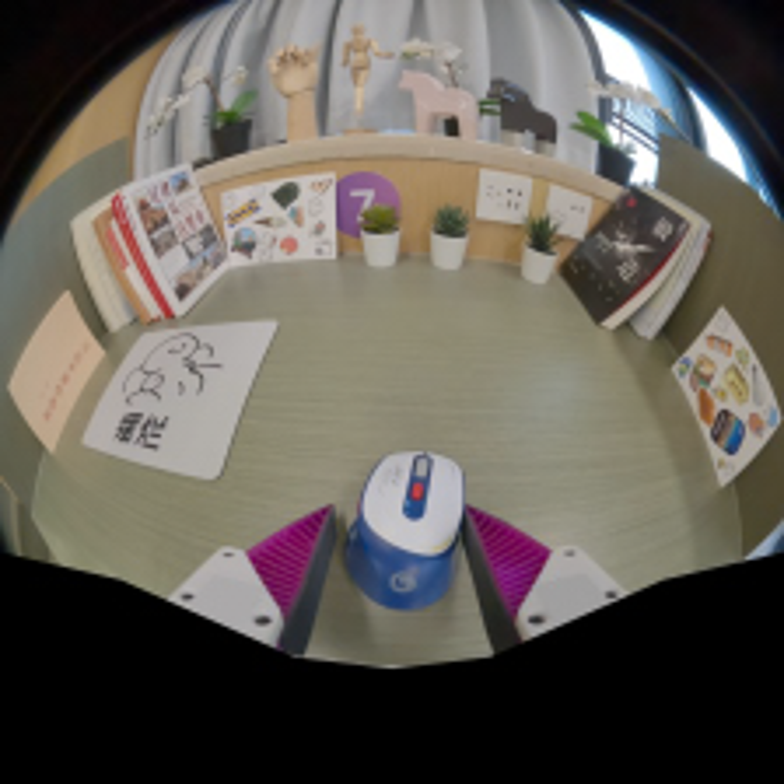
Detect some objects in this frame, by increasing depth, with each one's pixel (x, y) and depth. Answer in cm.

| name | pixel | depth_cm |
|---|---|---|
| sticker sheet | [176, 397] | 27.0 |
| red and white book | [173, 243] | 33.4 |
| small potted succulent | [537, 257] | 39.9 |
| small potted succulent | [449, 239] | 40.2 |
| small potted succulent | [379, 225] | 40.6 |
| sticker sheet | [281, 218] | 42.4 |

